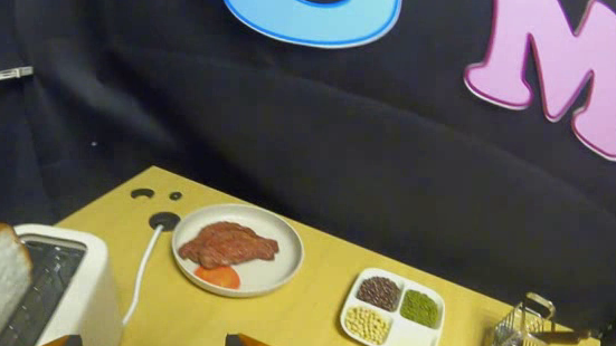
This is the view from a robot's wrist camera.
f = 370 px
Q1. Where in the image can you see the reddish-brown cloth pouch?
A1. No reddish-brown cloth pouch visible

Q2. depth of point (180, 3)
In centimetres, please. Leave out the unit.
A2. 56.4

Q3. Find a light wooden table and give the pixel.
A3. (206, 332)

Q4. Going by depth from the camera, is the orange-red slice the nearer one relative to point (94, 144)?
A4. Yes

Q5. Tell me how far it is between the white four-compartment tray at (394, 318) and point (406, 227). In centimetres, please. Leave out the unit.
A5. 20.9

Q6. The round grey plate — depth, in centimetres? Leave out the unit.
A6. 52.4

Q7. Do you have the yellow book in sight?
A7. No

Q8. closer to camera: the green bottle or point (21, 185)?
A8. Not in this picture

